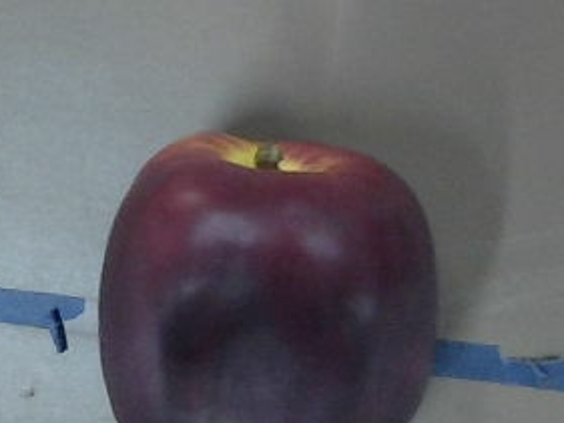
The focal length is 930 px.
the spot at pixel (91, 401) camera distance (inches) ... 10.1
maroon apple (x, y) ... (267, 333)
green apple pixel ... No green apple visible
